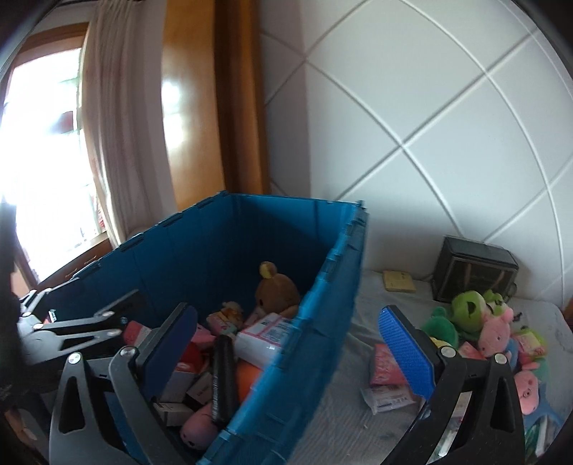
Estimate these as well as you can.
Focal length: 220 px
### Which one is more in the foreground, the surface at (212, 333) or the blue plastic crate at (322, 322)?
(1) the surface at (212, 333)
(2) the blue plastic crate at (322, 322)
2

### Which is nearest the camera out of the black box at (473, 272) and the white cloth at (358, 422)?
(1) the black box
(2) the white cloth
2

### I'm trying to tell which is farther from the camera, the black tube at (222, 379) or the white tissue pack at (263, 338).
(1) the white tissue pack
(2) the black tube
1

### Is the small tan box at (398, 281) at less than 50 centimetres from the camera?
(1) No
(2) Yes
1

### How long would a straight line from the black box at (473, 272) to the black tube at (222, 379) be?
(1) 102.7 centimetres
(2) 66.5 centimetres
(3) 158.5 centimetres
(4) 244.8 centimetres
2

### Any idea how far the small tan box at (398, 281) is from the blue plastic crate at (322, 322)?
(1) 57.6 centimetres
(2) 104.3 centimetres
1

